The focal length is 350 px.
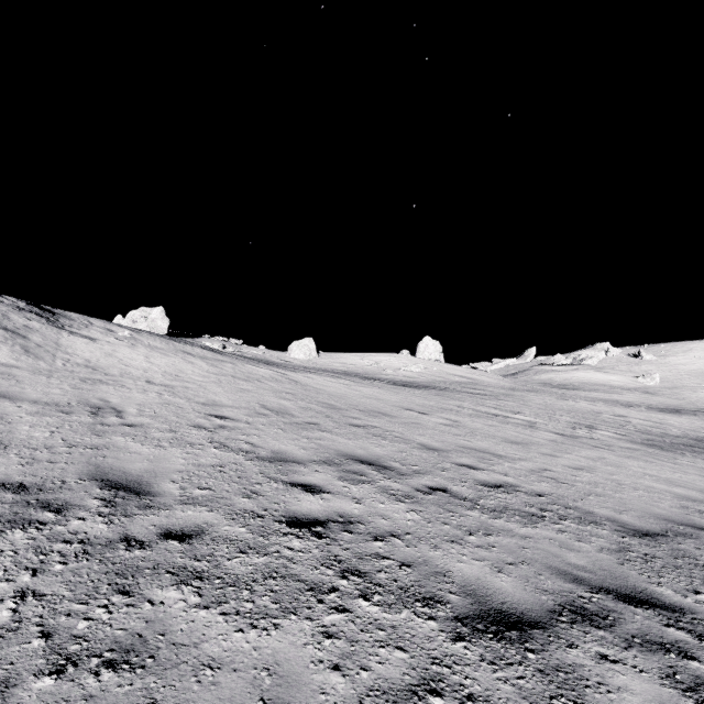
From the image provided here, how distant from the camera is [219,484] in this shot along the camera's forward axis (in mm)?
4852

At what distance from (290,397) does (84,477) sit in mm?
8169

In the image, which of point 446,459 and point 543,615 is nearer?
point 543,615

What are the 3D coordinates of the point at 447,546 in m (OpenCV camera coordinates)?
(1.12, 2.29, 4.16)

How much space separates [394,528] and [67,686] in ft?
10.7

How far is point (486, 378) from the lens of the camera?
36781 millimetres

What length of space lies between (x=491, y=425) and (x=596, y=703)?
12.3m

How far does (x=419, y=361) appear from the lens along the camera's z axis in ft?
129

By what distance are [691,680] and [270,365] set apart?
64.3ft

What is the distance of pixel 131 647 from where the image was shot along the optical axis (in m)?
2.24

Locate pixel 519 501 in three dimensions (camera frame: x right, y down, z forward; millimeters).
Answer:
(2932, 2605, 6152)

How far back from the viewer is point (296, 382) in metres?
16.2

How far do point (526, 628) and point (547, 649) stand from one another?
21 cm

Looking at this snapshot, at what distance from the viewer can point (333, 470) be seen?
6.17 meters

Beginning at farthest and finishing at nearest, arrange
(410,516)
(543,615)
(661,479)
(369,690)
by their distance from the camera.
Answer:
(661,479)
(410,516)
(543,615)
(369,690)

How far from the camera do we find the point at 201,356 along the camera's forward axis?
17.0m

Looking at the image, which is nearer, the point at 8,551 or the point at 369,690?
the point at 369,690

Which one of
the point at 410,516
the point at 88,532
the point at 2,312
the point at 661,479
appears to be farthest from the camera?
the point at 2,312

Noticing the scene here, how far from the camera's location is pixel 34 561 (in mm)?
2865

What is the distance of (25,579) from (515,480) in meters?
7.58

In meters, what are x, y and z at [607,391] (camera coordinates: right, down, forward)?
(42.55, 6.50, 58.56)

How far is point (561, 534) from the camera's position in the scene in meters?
4.99

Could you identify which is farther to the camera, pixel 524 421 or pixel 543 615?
pixel 524 421
